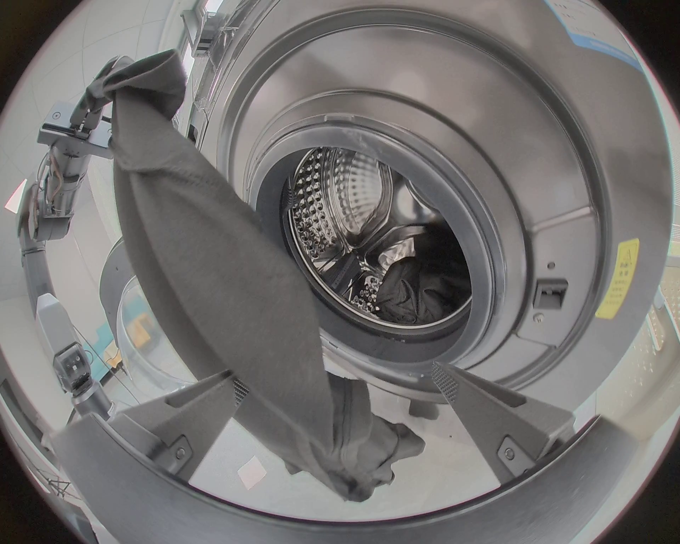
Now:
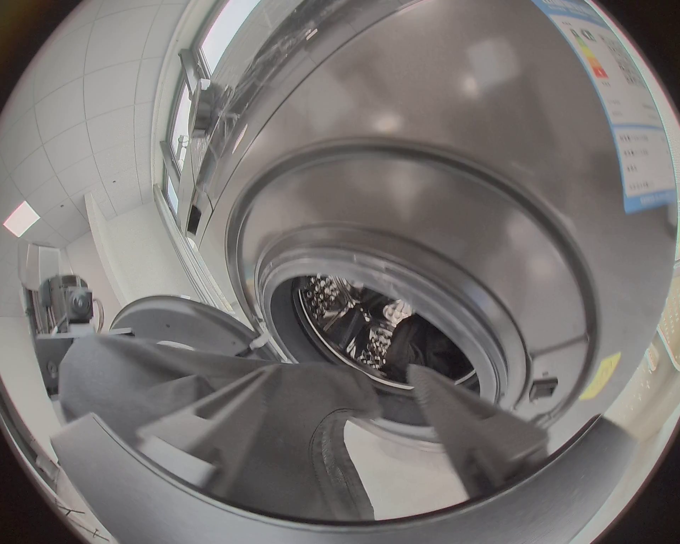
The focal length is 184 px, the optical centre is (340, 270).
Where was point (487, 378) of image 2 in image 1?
[483, 270]
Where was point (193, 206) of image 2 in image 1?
[191, 125]
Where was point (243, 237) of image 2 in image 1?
[233, 141]
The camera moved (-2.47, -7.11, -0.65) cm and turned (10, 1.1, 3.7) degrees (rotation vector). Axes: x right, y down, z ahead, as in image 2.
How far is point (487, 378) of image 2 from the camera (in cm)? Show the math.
Match in image 1: (483, 270)
Lens distortion: too large to triangulate
Depth ≈ 10.5 cm
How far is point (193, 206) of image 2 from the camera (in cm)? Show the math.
Match in image 1: (191, 125)
Lens distortion: too large to triangulate
Depth ≈ 21.4 cm
